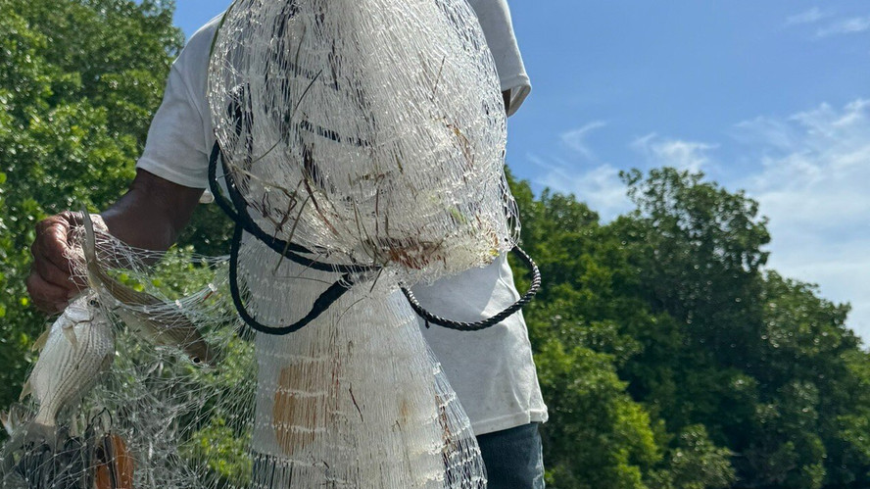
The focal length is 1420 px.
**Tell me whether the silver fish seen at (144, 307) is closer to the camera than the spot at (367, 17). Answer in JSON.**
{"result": false}

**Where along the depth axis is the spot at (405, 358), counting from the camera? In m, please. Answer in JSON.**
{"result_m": 1.74}

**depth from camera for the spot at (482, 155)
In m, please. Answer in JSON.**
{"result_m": 1.63}

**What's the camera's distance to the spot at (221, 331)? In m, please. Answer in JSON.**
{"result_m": 1.86}

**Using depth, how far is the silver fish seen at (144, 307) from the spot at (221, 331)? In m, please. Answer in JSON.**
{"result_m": 0.11}

